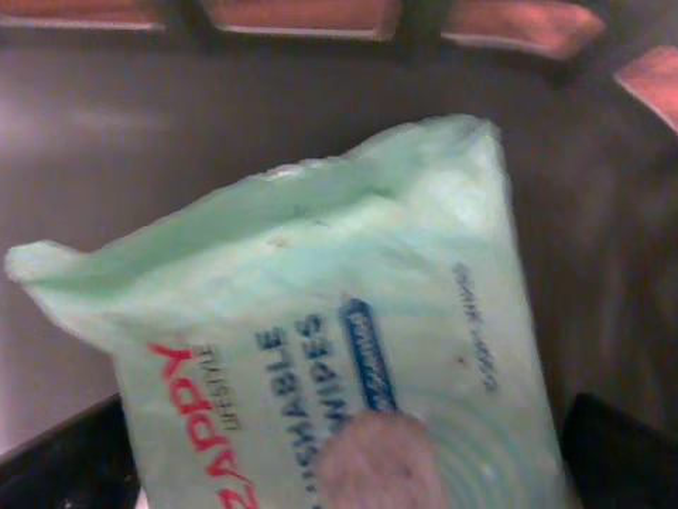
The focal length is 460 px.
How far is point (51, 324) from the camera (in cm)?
9.3
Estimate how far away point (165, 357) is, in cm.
7.1
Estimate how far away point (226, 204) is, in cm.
7.3
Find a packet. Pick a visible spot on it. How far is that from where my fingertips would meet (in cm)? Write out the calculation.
Where the fingertips would meet: pixel (349, 418), depth ≈ 9.5 cm
Packet: pixel (311, 303), depth ≈ 7.3 cm
Ahead = object depth − fingertip depth = 7.3 − 9.5 = -2.2 cm
Right of the fingertips ≈ -0.6 cm
Down from the fingertips ≈ -2.6 cm
Distance = √(ahead² + right² + down²) = √((-2.2)² + (-0.6)² + (-2.6)²) = 3.5 cm
